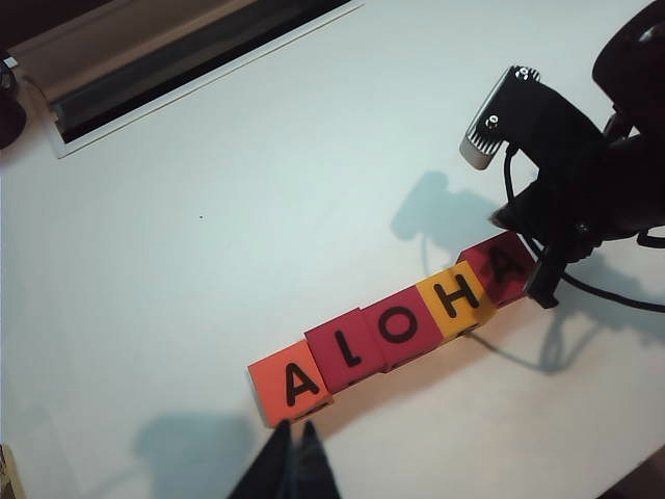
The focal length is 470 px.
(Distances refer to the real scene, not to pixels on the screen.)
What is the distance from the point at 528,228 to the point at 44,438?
1.434 ft

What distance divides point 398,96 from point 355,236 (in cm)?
17.7

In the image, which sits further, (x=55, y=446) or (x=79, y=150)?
(x=79, y=150)

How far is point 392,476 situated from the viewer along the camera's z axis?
0.386m

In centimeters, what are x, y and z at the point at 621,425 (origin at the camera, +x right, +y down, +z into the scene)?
(23.1, 14.4, 39.0)

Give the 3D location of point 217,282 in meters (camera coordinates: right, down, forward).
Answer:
(-0.120, 0.030, 0.457)

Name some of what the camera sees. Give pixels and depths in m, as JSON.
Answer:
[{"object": "orange block", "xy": [291, 384], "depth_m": 0.369}]

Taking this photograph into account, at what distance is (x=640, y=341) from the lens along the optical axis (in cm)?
41.5

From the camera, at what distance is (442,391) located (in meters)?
0.408

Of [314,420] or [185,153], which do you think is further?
[185,153]

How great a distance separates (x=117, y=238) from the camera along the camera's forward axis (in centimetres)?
48.1

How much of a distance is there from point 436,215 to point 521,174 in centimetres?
9.9

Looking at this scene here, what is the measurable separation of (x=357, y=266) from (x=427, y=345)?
113mm

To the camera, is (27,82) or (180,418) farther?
(27,82)

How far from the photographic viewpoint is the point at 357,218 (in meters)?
0.474

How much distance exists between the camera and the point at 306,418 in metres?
0.406

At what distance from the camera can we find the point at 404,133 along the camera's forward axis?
0.509m

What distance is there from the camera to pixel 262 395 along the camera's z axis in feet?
1.203
